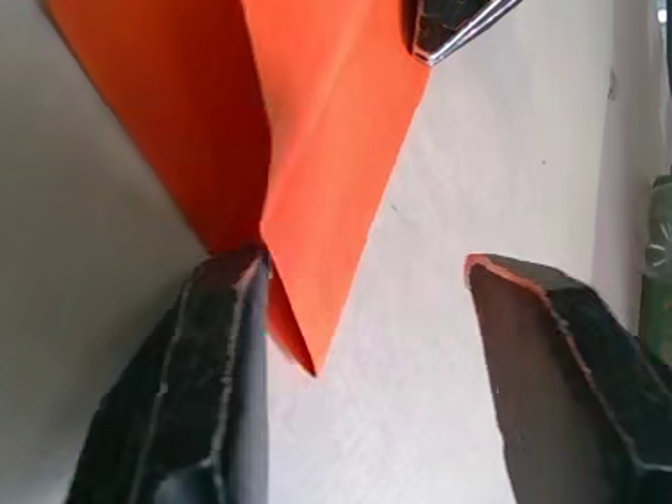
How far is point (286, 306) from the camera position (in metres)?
0.112

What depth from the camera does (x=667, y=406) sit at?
0.066 m

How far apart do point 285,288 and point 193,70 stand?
1.41 inches

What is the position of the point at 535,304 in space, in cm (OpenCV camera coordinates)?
(2.3, 0.6, 8.1)

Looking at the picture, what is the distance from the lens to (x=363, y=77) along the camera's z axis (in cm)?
13.6

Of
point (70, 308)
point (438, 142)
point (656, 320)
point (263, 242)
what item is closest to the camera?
point (70, 308)

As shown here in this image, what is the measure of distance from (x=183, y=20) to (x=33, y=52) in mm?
24

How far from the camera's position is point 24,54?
77 mm

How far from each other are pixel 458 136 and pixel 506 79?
0.051 meters

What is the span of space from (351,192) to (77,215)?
0.196 ft

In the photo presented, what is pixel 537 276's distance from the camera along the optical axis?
0.088 m

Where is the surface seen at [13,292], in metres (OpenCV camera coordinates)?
(-0.035, 0.004, 0.076)

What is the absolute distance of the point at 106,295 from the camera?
0.285 ft

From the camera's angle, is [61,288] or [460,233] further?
[460,233]

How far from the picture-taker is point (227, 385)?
68mm

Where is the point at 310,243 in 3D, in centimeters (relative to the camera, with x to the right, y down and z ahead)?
(-0.4, -0.2, 11.7)

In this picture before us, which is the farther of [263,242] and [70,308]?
[263,242]

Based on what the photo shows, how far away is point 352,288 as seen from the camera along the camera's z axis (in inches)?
5.25

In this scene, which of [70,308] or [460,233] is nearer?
[70,308]

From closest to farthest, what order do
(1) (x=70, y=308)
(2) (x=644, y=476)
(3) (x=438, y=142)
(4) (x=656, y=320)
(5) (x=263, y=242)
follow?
(2) (x=644, y=476)
(1) (x=70, y=308)
(5) (x=263, y=242)
(3) (x=438, y=142)
(4) (x=656, y=320)

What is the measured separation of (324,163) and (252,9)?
34 millimetres

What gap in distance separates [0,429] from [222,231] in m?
0.039

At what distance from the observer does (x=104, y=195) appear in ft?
0.285
